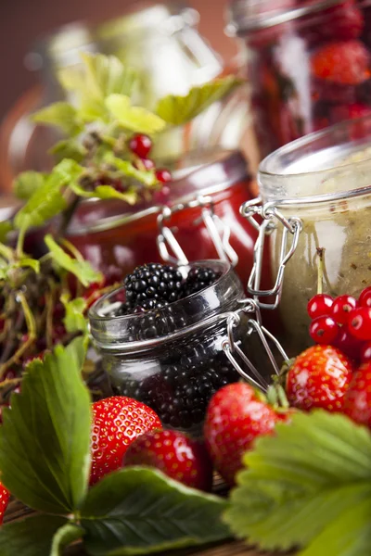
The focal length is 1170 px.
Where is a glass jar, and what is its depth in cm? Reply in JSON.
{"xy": [184, 217], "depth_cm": 60.9}
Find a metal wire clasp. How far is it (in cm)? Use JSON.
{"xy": [259, 246], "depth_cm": 51.8}
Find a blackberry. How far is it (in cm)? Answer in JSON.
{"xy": [153, 284], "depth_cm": 51.1}
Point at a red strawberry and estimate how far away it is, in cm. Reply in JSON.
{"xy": [235, 426], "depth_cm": 42.3}
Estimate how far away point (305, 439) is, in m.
0.386
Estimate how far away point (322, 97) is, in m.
0.647
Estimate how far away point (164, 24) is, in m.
0.802
